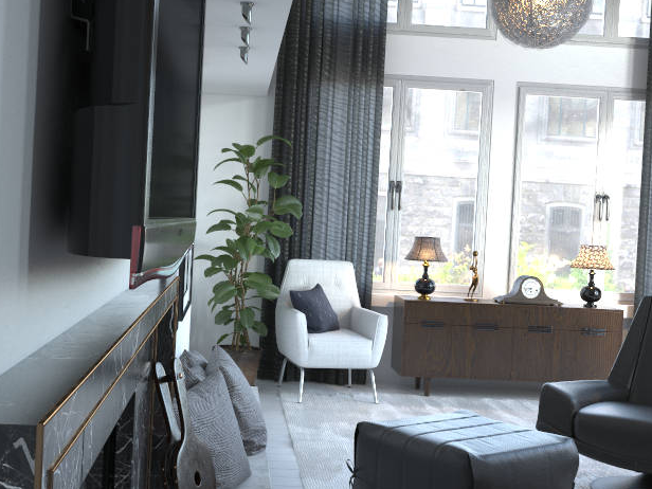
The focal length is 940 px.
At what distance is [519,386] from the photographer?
650cm

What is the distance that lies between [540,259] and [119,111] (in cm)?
584

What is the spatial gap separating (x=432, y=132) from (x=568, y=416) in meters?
2.93

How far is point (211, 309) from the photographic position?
6.28 m

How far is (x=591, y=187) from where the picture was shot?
653cm

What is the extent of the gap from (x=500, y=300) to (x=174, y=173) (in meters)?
4.87

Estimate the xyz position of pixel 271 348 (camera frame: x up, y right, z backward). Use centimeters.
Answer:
(-69, -36, -623)

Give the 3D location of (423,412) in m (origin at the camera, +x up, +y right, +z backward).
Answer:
(-0.97, 0.56, -5.45)

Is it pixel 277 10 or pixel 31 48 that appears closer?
pixel 31 48

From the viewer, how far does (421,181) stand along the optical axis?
6.41 meters

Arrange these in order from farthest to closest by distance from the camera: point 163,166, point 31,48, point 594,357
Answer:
point 594,357 > point 163,166 > point 31,48

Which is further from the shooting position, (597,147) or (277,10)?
(597,147)

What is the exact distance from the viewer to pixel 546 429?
3920 mm

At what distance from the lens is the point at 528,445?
318 cm

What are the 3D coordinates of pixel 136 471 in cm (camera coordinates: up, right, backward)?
(-47, -39, -193)

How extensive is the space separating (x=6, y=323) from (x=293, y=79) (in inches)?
212

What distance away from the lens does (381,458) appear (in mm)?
3229

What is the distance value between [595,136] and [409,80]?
134 centimetres

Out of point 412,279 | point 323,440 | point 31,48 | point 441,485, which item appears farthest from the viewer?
point 412,279

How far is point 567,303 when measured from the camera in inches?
250

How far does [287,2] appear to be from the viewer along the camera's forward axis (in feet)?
11.5

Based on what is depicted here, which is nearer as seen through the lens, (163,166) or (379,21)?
(163,166)

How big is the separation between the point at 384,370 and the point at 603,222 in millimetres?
1807
